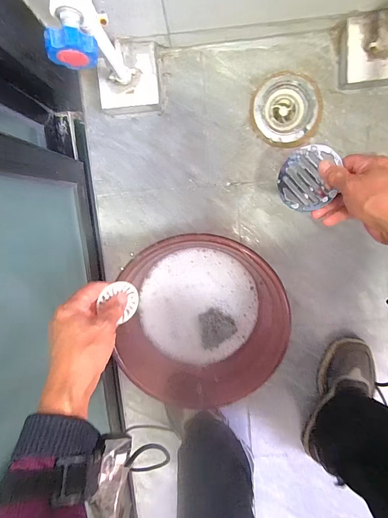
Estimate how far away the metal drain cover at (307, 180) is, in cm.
42.8
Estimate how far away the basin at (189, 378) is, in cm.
55.8
